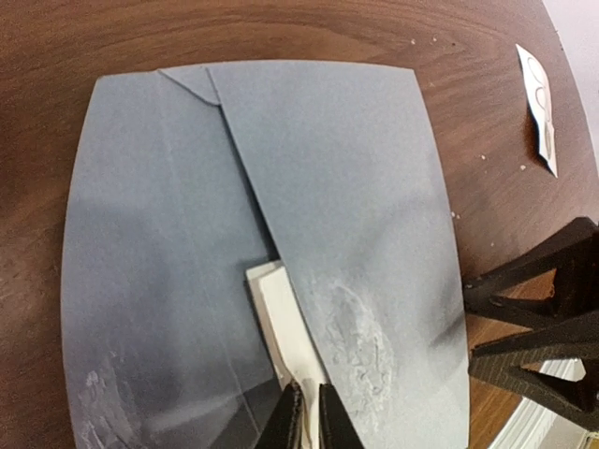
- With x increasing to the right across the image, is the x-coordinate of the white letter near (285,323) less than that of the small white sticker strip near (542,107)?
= yes
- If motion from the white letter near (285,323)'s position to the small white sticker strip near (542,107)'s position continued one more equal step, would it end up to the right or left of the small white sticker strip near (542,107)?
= right
